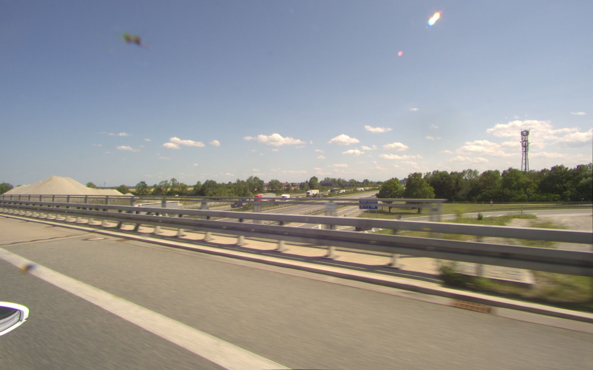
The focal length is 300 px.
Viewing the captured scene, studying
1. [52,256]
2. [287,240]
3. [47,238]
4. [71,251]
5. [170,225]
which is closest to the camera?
[287,240]

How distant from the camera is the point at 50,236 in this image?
1014cm

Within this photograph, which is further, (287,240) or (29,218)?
(29,218)

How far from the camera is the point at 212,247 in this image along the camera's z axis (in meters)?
7.62

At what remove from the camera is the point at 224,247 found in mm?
7645

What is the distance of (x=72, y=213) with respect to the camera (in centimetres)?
1369

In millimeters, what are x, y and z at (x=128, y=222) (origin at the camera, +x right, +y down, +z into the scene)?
(-5916, 1063, 10668)

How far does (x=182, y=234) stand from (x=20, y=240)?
498 cm

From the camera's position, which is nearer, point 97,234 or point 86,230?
point 97,234

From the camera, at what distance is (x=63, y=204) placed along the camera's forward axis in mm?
15019

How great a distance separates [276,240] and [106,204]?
1186 centimetres

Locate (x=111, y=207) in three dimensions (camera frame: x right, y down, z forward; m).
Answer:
(-7.34, 0.64, 11.98)

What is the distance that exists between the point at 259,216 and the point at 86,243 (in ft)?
17.8

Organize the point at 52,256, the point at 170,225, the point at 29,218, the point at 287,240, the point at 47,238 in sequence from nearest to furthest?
1. the point at 287,240
2. the point at 52,256
3. the point at 170,225
4. the point at 47,238
5. the point at 29,218

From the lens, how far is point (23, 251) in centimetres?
754

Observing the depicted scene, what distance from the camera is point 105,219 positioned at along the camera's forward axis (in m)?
12.0

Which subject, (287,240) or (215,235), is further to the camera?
(215,235)

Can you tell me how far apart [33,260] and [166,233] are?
357cm

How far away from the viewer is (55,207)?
600 inches

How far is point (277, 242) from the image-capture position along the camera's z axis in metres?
7.96

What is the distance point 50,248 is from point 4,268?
7.09ft

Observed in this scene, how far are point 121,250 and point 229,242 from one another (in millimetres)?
2751

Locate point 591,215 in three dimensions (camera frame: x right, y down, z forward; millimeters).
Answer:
(74921, 6062, 76987)
